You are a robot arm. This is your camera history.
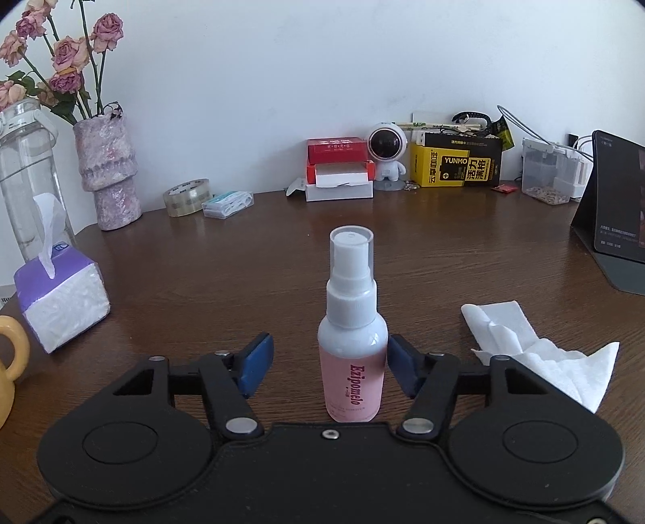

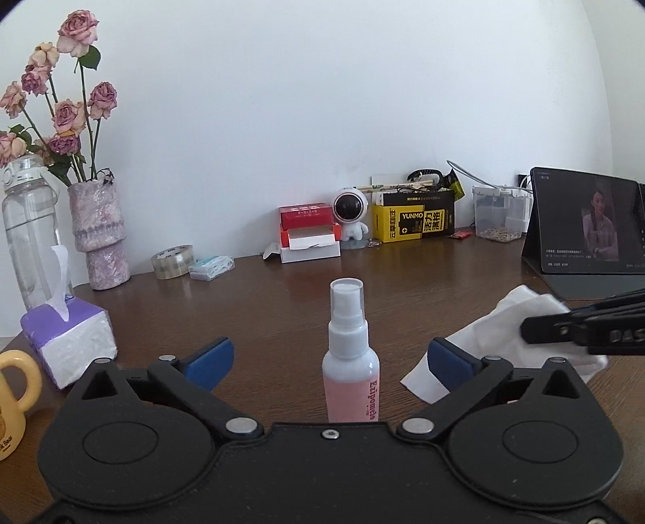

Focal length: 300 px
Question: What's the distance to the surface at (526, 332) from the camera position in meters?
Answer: 0.182 m.

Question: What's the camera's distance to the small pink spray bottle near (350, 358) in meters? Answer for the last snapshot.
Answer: The small pink spray bottle near (350, 358) sits about 0.156 m away.

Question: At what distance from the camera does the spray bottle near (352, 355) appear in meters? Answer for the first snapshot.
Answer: 0.126 m, roughly.

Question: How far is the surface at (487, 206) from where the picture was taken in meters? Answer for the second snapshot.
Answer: Around 0.622 m.

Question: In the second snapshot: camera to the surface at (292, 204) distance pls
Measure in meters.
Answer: Estimated at 0.660 m.

